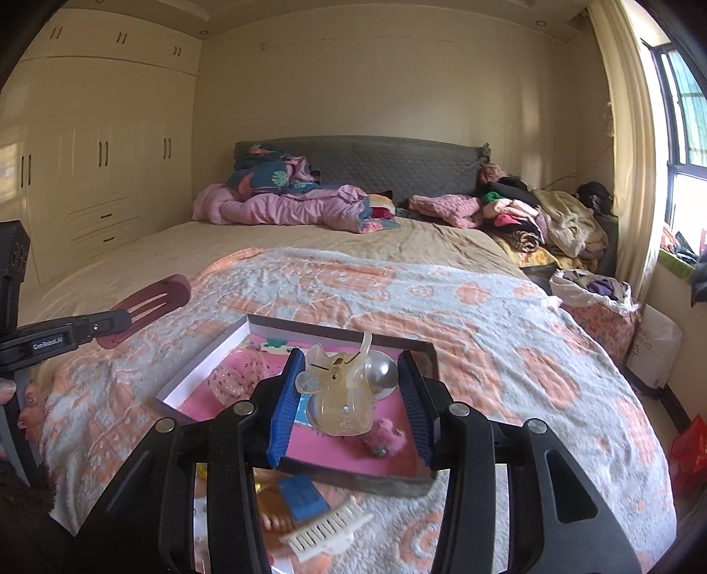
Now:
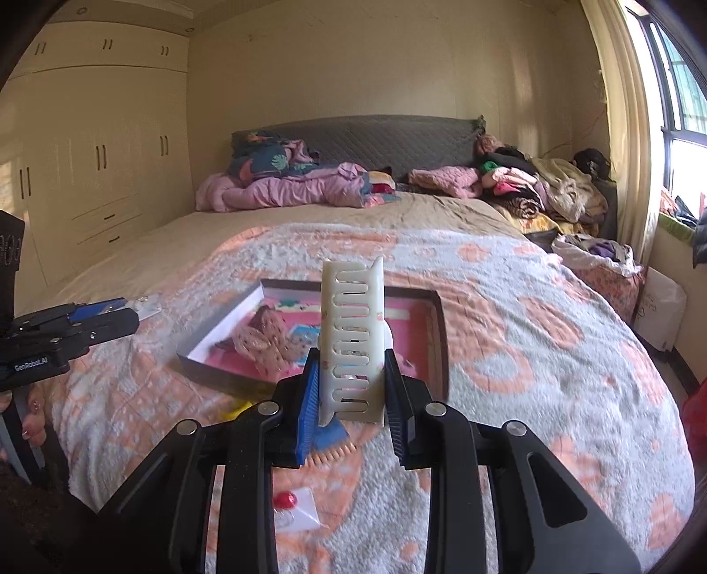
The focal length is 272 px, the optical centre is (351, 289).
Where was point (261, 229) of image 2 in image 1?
[254, 250]
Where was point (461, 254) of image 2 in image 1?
[459, 294]
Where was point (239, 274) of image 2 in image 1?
[227, 302]
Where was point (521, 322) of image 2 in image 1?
[518, 378]
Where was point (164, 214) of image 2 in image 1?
[161, 219]
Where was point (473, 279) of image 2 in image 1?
[470, 326]
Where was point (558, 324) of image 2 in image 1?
[555, 380]
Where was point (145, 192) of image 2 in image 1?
[144, 194]
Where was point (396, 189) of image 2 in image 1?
[395, 214]
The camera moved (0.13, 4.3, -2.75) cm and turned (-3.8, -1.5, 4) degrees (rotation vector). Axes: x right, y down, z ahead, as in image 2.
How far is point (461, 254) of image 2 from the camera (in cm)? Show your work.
Match in image 1: (459, 294)
Lens distortion: too large to triangulate
Depth ≈ 66.4 cm
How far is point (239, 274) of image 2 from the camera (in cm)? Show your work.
Match in image 1: (227, 302)
Lens distortion: too large to triangulate
Depth ≈ 57.5 cm
